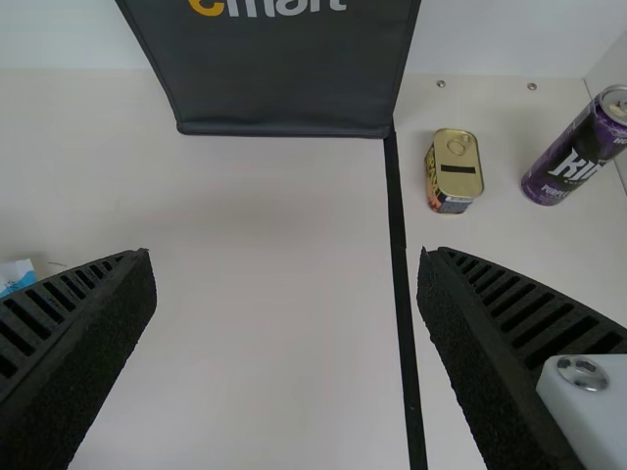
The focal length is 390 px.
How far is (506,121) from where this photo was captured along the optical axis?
0.565m

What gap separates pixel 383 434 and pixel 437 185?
284mm

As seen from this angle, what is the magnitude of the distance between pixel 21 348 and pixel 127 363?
0.386 metres

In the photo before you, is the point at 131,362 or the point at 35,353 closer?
the point at 35,353

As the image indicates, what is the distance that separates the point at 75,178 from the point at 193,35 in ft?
0.841

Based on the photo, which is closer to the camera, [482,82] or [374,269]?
[374,269]

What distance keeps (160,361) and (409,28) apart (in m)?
0.441

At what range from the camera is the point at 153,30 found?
0.400m

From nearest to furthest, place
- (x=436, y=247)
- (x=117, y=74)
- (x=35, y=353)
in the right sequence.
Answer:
1. (x=35, y=353)
2. (x=436, y=247)
3. (x=117, y=74)

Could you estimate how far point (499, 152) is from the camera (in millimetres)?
541

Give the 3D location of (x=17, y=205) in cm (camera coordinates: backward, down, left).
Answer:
(-49.2, -3.8, 38.4)

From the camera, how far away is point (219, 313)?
17.18 inches

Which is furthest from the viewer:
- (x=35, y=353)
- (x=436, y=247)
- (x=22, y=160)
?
(x=22, y=160)

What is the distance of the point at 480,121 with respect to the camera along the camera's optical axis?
563 mm

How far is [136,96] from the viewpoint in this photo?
1.877ft

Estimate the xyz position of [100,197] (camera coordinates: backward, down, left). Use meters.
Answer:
(-0.499, -0.049, 0.279)

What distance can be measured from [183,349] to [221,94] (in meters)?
0.310

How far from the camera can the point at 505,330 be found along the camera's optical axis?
0.265ft

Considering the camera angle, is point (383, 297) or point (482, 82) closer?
point (383, 297)

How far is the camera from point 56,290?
8.7 cm

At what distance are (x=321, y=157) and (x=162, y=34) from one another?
23.8cm

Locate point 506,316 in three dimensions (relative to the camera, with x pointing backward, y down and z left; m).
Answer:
(-0.081, 0.017, -0.041)

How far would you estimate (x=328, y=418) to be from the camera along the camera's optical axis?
0.393 metres
